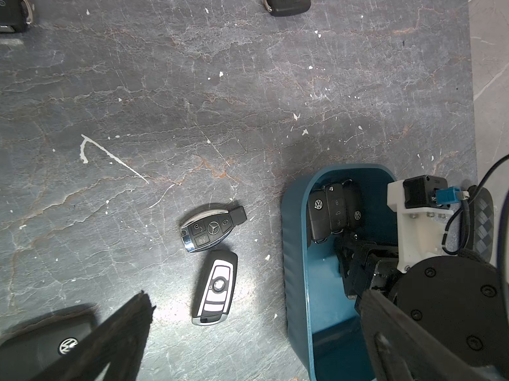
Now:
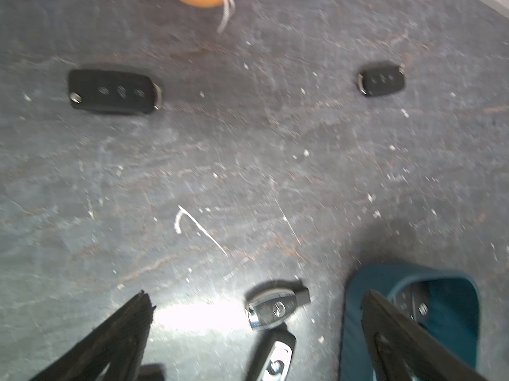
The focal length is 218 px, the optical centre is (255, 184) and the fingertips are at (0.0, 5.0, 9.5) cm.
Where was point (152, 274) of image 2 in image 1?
[60, 210]
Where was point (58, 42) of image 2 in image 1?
out of view
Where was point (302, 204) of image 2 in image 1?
[225, 126]
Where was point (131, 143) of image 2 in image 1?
[6, 67]
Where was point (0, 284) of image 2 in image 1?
out of view
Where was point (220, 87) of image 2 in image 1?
[109, 5]
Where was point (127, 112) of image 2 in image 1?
out of view
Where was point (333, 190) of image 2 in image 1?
[256, 111]
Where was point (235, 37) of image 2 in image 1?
out of view
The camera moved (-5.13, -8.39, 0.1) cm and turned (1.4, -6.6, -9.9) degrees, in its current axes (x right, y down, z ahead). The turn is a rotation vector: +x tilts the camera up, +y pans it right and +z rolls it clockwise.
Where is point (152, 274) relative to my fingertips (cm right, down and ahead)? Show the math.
Match in image 1: (60, 210)
Lens distortion: small
Corrected for the turn = (60, 210) rotated by (-1.4, 6.6, 9.9) degrees = (99, 184)
Shift in y = 184 - 274 = -90 px
Pixels from centre = 184 - 184 = 0 px
Depth = (focal length × move down - pixels from centre × move ahead) / shift = (218 × (-8.39) - 0 × 0.1) / (-90) = (-1829.02 - 0) / (-90) = -1829.02 / (-90) = 20.3 cm
Right of the camera ≈ -9.7 cm
Down from the camera ≈ 7.8 cm
From the fingertips = (right, down, depth) - fingertips = (-9.7, 7.8, 20.3) - (0.0, 5.0, 9.5) = (-9.7, 2.8, 10.8) cm
Would the fingertips close on that exact spot? no
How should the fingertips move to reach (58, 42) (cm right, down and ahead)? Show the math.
Match in image 1: out of view, so can't triangulate
Estimated depth ≈ 18.7 cm
Right of the camera ≈ -17.0 cm
Down from the camera ≈ -11.5 cm
From the fingertips = (right, down, depth) - fingertips = (-17.0, -11.5, 18.7) - (0.0, 5.0, 9.5) = (-17.0, -16.5, 9.2) cm
Would the fingertips close on that exact spot? no
